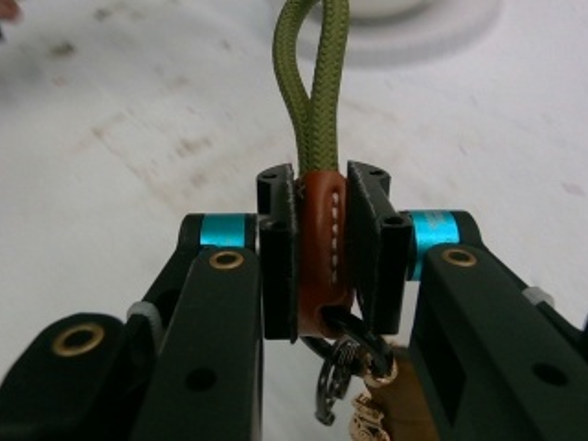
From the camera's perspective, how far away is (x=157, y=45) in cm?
30.6

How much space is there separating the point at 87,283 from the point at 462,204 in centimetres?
17.2

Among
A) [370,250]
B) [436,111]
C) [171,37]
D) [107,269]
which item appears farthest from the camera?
[171,37]

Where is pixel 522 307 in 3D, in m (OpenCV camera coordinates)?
(0.036, 0.014, 0.062)

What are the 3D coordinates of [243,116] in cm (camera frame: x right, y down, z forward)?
(-3.0, -6.1, 23.5)

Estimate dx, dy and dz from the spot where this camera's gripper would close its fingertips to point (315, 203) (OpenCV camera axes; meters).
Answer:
(-0.001, -0.011, 0.003)

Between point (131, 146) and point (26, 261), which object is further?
point (131, 146)

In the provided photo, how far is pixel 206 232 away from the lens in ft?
0.307

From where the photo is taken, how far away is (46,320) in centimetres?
17.3

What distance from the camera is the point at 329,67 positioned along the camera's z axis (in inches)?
5.14

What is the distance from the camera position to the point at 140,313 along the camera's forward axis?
6.9 cm

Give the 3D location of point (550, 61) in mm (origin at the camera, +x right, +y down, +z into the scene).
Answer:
(143, -89, 223)

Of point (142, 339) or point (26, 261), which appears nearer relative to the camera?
point (142, 339)

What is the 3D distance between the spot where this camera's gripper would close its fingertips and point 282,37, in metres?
0.082

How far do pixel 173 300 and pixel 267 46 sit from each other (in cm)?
24.3

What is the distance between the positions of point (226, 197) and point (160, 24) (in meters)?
0.211

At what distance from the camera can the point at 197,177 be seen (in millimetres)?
211

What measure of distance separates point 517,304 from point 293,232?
4.2 centimetres

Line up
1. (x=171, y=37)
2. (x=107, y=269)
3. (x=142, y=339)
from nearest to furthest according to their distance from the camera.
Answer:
(x=142, y=339) < (x=107, y=269) < (x=171, y=37)

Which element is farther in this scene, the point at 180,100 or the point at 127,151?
the point at 180,100

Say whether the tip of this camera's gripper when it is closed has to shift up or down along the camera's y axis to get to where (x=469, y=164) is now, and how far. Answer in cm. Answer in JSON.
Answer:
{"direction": "up", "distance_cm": 3.3}

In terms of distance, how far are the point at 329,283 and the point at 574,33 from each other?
0.778 feet

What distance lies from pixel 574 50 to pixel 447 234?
0.210 m

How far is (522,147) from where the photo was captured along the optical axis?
0.189 meters

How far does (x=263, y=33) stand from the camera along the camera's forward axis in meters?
0.290

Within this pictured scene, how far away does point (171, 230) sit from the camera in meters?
0.192

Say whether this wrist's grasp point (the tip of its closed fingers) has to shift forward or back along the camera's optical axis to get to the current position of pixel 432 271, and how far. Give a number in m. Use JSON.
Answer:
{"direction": "back", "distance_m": 0.038}
